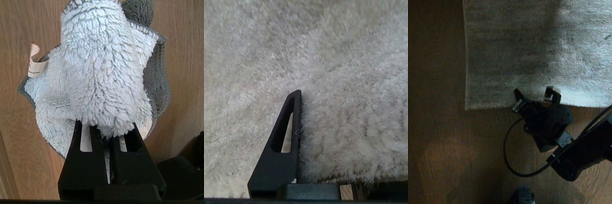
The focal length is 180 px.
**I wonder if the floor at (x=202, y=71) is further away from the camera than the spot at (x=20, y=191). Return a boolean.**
False

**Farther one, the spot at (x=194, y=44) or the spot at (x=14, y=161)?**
The spot at (x=14, y=161).

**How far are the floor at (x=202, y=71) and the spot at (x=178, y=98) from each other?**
82 millimeters.

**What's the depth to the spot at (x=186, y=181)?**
391 millimeters.

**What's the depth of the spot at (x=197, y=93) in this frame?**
474 millimeters.

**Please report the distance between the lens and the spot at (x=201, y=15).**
413 millimeters.

